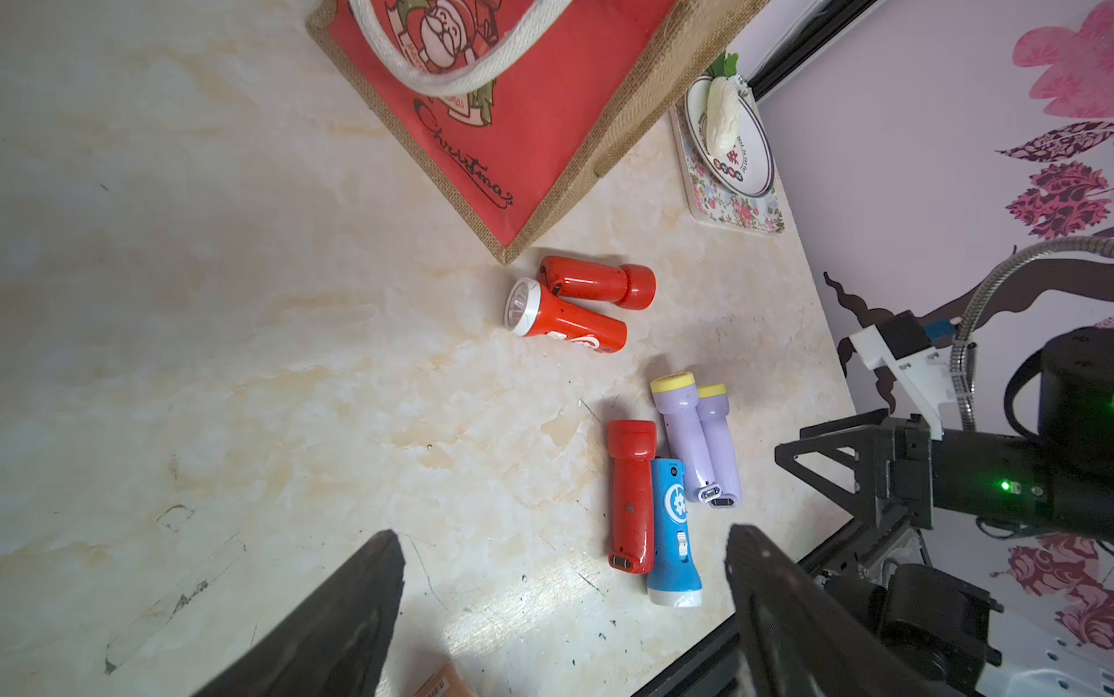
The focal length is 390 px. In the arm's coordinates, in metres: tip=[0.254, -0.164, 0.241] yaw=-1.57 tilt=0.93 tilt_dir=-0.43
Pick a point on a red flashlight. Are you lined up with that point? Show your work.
Red flashlight: at (632, 437)
Where the gripper would land if lowered straight down: (409, 510)
Gap right in the picture ≈ 0.182 m
Gap up in the picture ≈ 0.054 m
Picture right, in the arm's axes = (cos(yaw), sin(yaw)) = (cos(-1.57), sin(-1.57)) = (0.001, -1.000)
Picture up, in the arm's axes = (-sin(yaw), cos(yaw)) = (1.000, 0.001)
Move = gap right * picture right + gap up * picture up = 0.182 * (0.001, -1.000) + 0.054 * (1.000, 0.001) = (0.054, -0.182) m
Goal = tip + move = (0.254, -0.164) + (0.054, -0.182) = (0.308, -0.346) m
Distance to move = sqrt(0.054^2 + (-0.182)^2) = 0.190 m
Lined up (within 0.02 m)? 0.190 >= 0.02, so no
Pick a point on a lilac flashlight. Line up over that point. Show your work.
Lilac flashlight: at (675, 388)
Where the gripper would land if lowered straight down: (409, 510)
Gap right in the picture ≈ 0.239 m
Gap up in the picture ≈ 0.101 m
Picture right, in the arm's axes = (cos(yaw), sin(yaw)) = (cos(-1.57), sin(-1.57)) = (0.001, -1.000)
Picture up, in the arm's axes = (-sin(yaw), cos(yaw)) = (1.000, 0.001)
Move = gap right * picture right + gap up * picture up = 0.239 * (0.001, -1.000) + 0.101 * (1.000, 0.001) = (0.101, -0.239) m
Goal = tip + move = (0.254, -0.164) + (0.101, -0.239) = (0.355, -0.403) m
Distance to move = sqrt(0.101^2 + (-0.239)^2) = 0.259 m
Lined up before the move (within 0.02 m)? 0.259 >= 0.02, so no
